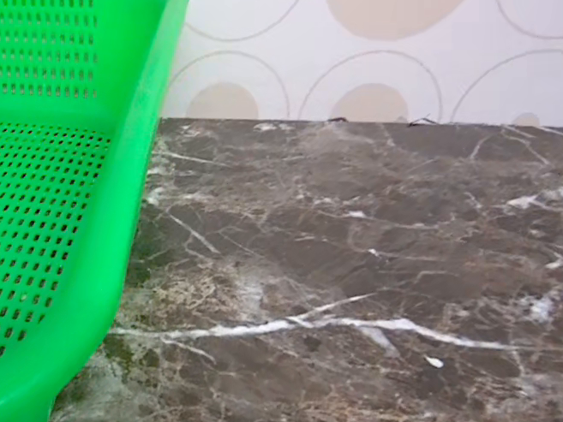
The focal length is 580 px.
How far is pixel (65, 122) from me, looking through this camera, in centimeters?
40.7cm.
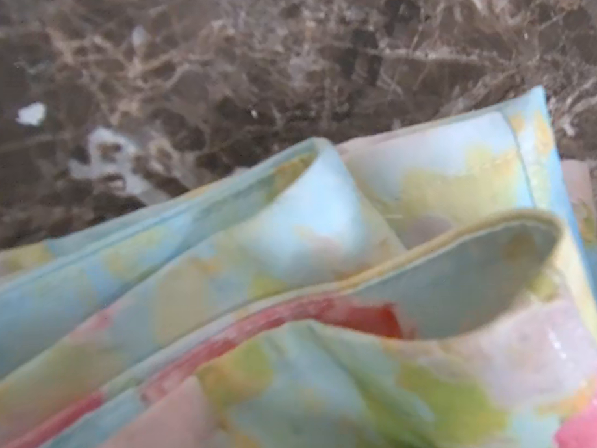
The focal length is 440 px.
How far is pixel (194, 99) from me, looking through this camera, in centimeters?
10.2cm.
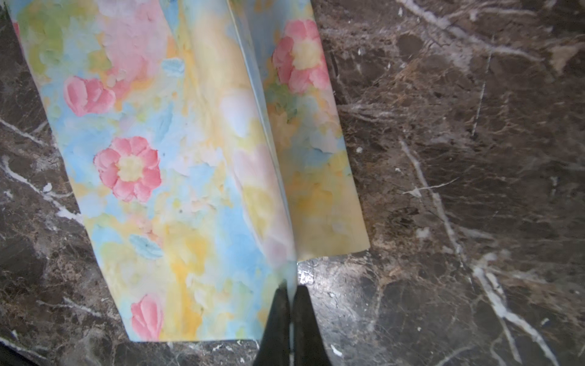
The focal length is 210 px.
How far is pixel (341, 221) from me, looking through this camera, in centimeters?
14.7cm.
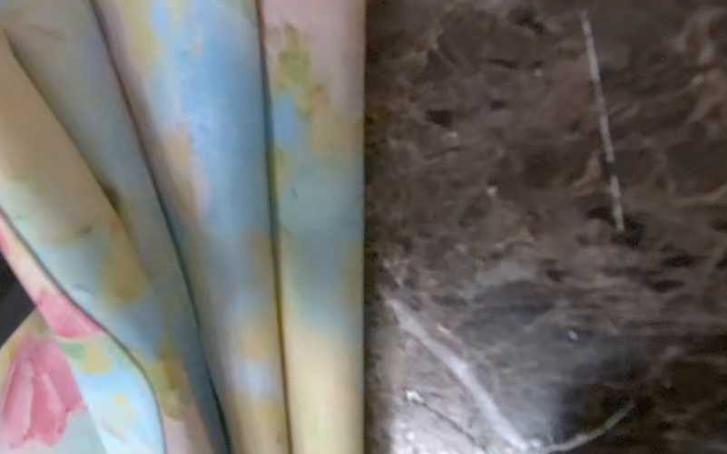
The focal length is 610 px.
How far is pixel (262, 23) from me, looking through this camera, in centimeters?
11.2cm.
